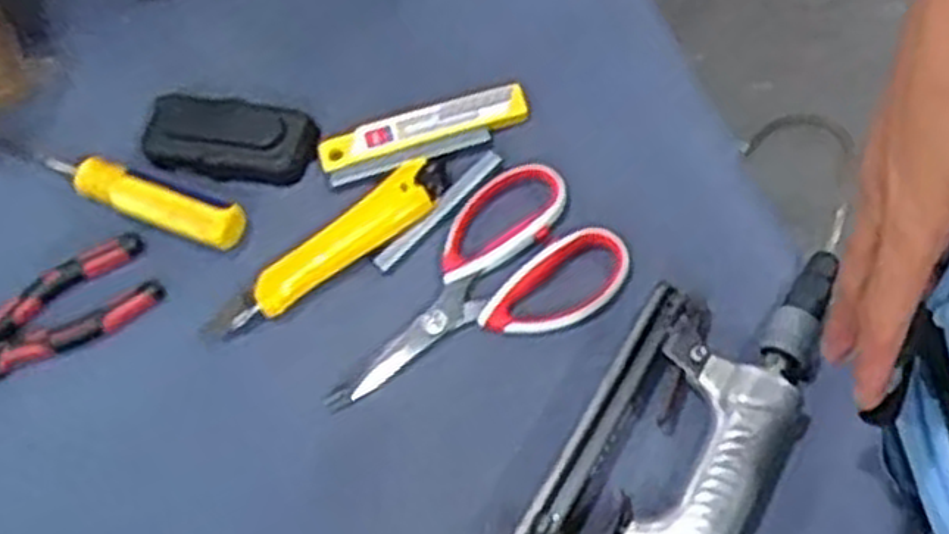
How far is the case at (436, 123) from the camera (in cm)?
66.1
